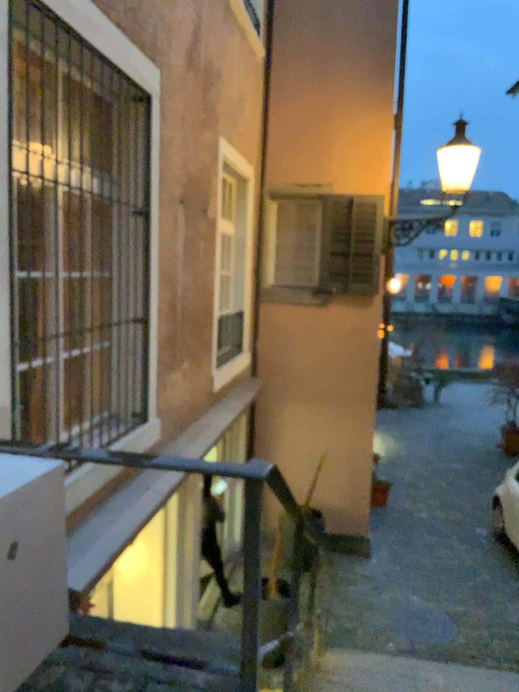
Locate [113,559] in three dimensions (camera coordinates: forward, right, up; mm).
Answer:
(2812, -698, -1065)

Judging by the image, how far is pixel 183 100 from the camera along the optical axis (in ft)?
14.3

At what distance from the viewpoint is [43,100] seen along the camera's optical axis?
98.5 inches

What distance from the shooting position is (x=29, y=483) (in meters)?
1.13

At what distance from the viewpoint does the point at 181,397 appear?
4734mm

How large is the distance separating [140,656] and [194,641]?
19 cm

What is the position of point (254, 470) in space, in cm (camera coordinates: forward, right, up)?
(118, -1, -27)

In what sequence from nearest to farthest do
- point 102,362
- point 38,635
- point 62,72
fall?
point 38,635, point 62,72, point 102,362

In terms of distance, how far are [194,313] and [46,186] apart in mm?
2491

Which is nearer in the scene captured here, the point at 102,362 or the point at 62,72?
the point at 62,72

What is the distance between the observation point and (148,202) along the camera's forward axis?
3.81m

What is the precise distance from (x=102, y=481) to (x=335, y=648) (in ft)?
7.04

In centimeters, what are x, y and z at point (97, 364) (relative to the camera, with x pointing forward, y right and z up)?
(322, -89, -15)

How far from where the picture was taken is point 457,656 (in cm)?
402

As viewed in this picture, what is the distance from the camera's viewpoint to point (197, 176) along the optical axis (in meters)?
4.83

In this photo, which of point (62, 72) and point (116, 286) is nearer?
point (62, 72)

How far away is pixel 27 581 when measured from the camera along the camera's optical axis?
1124 millimetres

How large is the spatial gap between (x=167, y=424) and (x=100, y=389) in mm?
1272

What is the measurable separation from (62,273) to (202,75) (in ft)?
8.58

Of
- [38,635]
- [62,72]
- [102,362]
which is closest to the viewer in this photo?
[38,635]

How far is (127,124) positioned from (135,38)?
1.60 ft

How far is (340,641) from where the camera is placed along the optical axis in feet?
13.9
